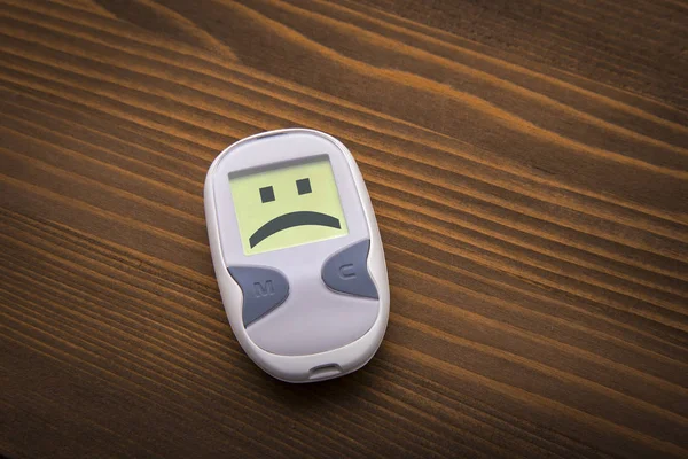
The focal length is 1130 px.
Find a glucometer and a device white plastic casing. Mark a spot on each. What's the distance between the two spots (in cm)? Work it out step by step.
Glucometer: pixel (296, 255), depth ≈ 40.9 cm
Device white plastic casing: pixel (234, 292), depth ≈ 40.8 cm
Offset in the image plane ≈ 2.6 cm
Depth offset = 40.9 − 40.8 = 0.1 cm
Straight-line distance = √(offset in the image plane² + depth offset²) = √(2.6² + 0.1²) = 2.6 cm
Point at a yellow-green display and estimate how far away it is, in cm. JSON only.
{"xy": [288, 207], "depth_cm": 41.7}
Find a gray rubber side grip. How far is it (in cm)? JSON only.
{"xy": [259, 290], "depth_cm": 40.6}
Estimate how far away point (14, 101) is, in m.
0.451
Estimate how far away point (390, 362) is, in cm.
41.9
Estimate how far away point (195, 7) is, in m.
0.458
